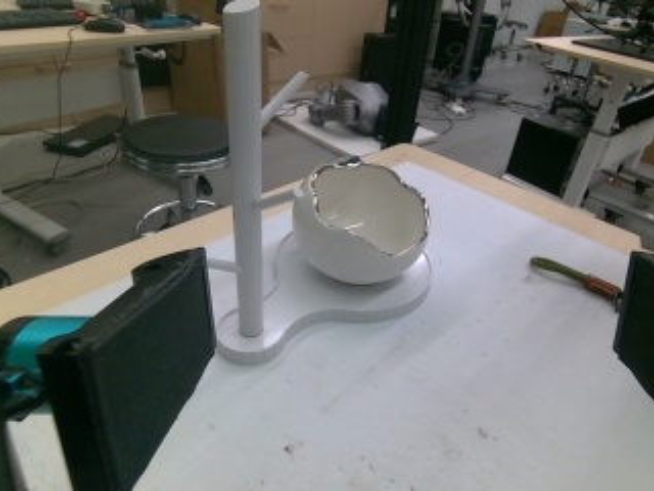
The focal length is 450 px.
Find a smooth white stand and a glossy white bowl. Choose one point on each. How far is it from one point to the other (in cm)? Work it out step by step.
Smooth white stand: at (313, 301), depth ~ 42.1 cm
Glossy white bowl: at (358, 211), depth ~ 47.7 cm
Difference in the image plane ~ 9.8 cm
Depth difference = 47.7 - 42.1 = 5.6 cm
Total distance = sqrt(difference in the image plane**2 + depth difference**2) = sqrt(9.8**2 + 5.6**2) = 11.3 cm
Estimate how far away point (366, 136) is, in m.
2.611
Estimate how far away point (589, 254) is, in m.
0.585
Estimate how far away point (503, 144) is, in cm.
294.4
